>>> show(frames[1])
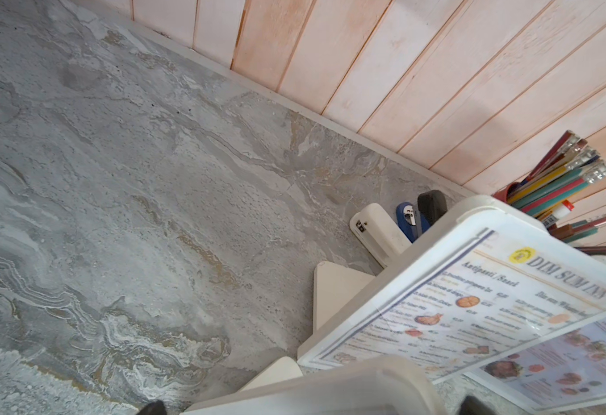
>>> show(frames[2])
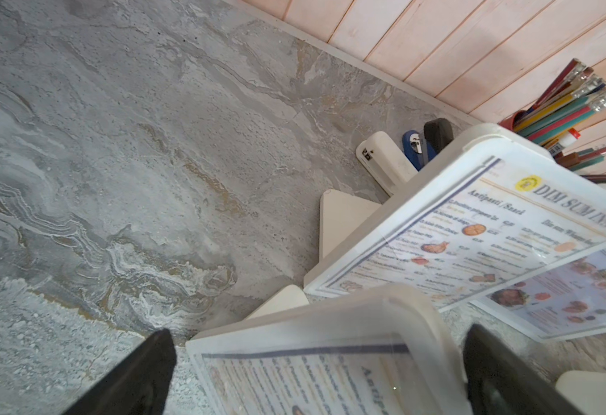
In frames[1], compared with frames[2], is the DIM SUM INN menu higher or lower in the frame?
Lower.
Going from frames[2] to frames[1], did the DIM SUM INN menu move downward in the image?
Yes.
